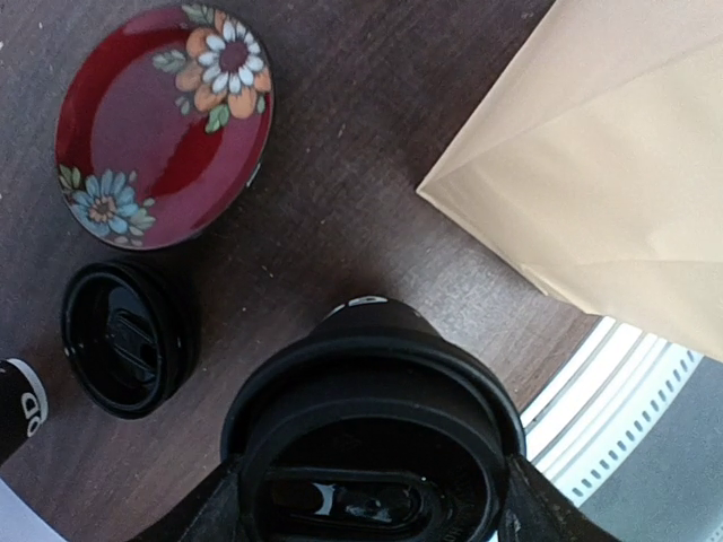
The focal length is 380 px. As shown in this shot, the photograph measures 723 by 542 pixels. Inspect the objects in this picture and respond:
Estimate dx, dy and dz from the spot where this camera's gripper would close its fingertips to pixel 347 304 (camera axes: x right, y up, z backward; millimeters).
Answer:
(-15, 40, -131)

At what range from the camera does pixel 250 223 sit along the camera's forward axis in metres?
0.215

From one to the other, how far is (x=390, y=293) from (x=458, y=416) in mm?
149

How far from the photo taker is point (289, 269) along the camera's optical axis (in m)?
0.221

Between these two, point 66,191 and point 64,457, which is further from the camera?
point 64,457

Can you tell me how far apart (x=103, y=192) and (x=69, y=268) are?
0.212 ft

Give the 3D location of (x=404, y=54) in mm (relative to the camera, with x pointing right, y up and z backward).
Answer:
(21, 140, -205)

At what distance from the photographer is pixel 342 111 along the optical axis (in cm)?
20.9

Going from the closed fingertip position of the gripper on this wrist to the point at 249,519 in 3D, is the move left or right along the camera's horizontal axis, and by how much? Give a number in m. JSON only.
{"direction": "left", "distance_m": 0.032}

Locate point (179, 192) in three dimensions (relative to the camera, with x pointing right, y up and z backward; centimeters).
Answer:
(-11.4, 5.3, -20.2)

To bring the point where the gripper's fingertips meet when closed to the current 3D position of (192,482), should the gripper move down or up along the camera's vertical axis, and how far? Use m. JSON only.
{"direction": "down", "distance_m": 0.098}

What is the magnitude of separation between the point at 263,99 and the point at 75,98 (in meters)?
0.136

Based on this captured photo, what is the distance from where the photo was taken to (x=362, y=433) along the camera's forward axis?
84mm

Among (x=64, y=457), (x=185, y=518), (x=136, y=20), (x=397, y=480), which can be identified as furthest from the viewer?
(x=64, y=457)

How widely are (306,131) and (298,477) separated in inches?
7.35

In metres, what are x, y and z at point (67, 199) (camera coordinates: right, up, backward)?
(-0.194, 0.053, -0.185)

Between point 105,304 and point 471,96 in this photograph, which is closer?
point 105,304

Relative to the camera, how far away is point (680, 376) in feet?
0.822

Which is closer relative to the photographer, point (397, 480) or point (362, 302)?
point (397, 480)

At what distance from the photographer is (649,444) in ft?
0.846

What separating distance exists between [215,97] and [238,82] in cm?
1.7

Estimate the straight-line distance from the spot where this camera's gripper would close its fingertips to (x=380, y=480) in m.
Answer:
0.010

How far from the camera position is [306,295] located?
0.733 ft

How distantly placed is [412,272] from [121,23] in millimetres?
273

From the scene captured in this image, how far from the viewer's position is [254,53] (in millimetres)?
184

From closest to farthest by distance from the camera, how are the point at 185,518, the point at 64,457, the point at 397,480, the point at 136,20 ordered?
the point at 185,518
the point at 397,480
the point at 136,20
the point at 64,457

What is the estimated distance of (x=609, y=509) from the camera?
0.266 metres
